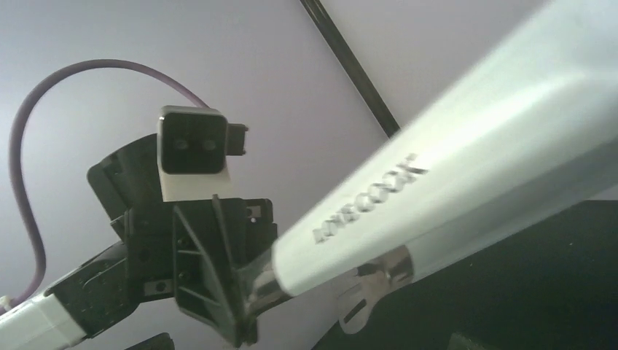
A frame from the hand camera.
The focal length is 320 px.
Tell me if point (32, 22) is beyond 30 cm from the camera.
Yes
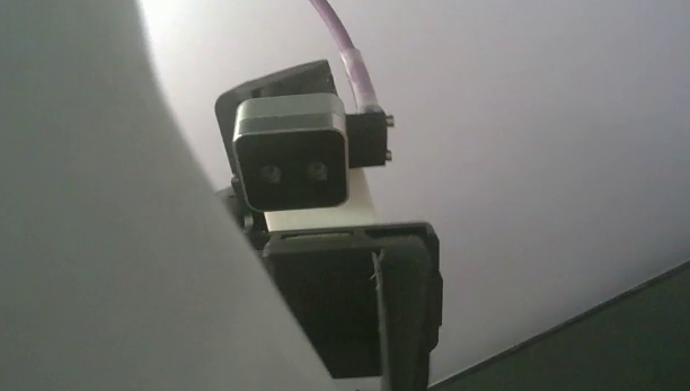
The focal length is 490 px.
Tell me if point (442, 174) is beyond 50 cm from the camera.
Yes
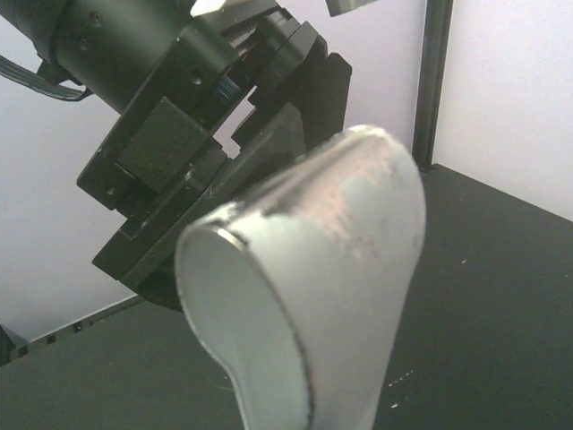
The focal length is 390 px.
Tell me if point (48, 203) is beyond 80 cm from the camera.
No
